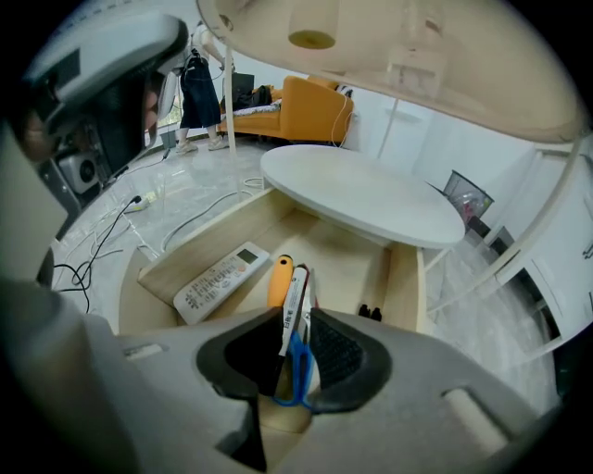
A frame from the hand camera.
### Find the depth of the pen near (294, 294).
About 15.5 centimetres from the camera.

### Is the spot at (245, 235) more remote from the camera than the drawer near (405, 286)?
Yes.

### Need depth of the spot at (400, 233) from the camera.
Around 11.4 centimetres.

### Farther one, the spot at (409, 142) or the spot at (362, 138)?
The spot at (362, 138) is deeper.

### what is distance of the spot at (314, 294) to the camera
The spot at (314, 294) sits about 16.9 centimetres away.

